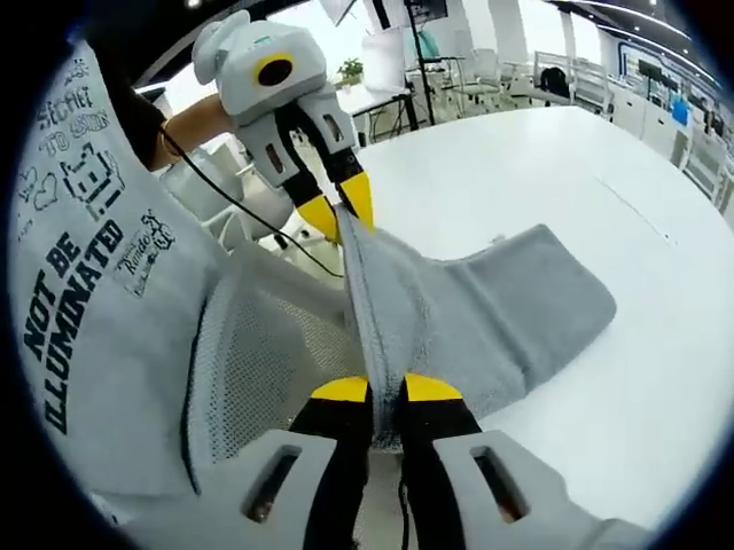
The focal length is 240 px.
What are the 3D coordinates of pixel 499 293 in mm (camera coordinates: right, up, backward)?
(142, -31, -263)

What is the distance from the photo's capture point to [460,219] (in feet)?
1.230

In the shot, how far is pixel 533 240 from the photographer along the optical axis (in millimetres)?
296

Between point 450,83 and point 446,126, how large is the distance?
2.643 metres

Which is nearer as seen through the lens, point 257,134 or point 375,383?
point 375,383

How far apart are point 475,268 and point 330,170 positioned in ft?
0.700

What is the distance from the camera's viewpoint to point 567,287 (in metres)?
0.244

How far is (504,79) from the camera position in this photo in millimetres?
2300

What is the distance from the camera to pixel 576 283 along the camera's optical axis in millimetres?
242

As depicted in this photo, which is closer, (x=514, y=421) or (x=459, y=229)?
(x=514, y=421)

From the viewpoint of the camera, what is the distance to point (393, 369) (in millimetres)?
107

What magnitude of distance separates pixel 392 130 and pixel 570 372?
125.03 inches

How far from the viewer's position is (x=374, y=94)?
2.312ft

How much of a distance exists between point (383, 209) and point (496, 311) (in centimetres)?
27.9

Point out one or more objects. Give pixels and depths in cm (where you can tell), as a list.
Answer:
- towel [482,315]: 25.0 cm
- table [642,378]

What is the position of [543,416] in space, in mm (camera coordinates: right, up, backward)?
(167, -153, -172)

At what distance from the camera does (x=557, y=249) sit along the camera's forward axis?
27.9cm

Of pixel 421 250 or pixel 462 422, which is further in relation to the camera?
pixel 421 250
